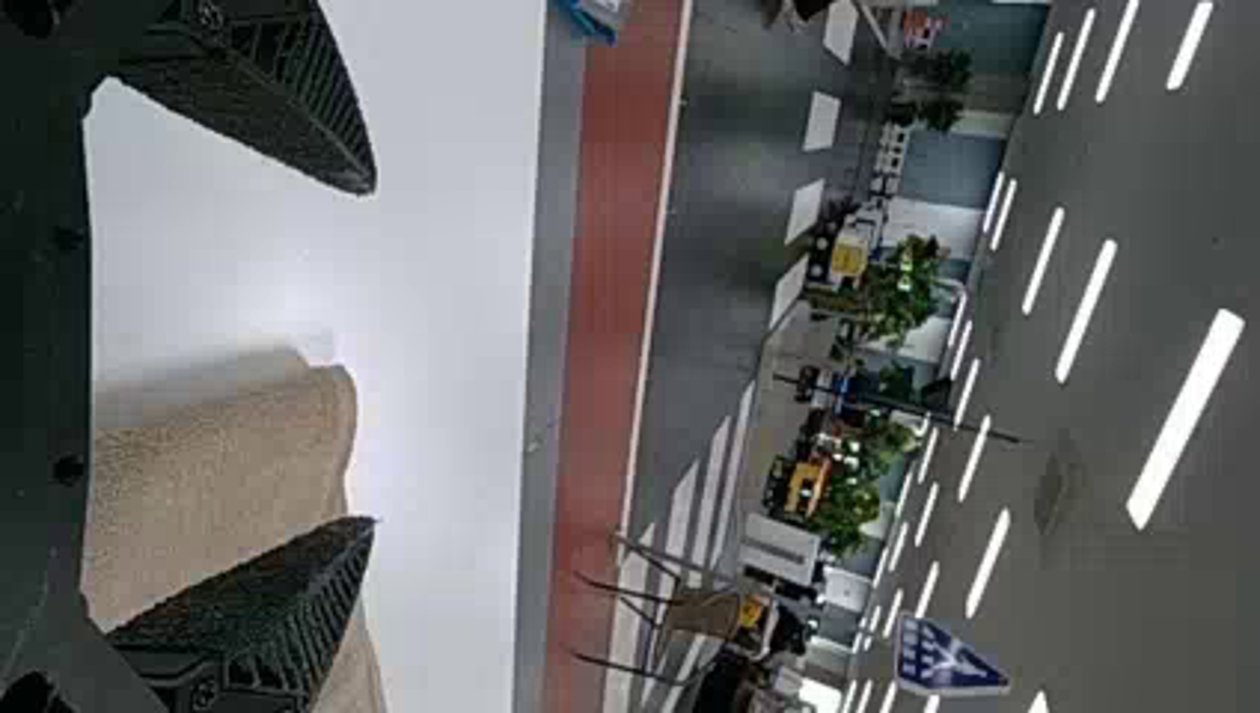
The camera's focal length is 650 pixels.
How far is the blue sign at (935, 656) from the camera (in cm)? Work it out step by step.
Physical size ≈ 41.0 cm
Edge pixels: (898, 652), (989, 664)
Apparent size = √((989 − 898)² + (664 − 652)²) = 92 px
Depth = focal length × physical size ÷ apparent size = 650 × 41.0 ÷ 92 = 289.7 cm
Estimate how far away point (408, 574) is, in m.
0.508
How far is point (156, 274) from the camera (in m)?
0.280
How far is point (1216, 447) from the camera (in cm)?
311.9
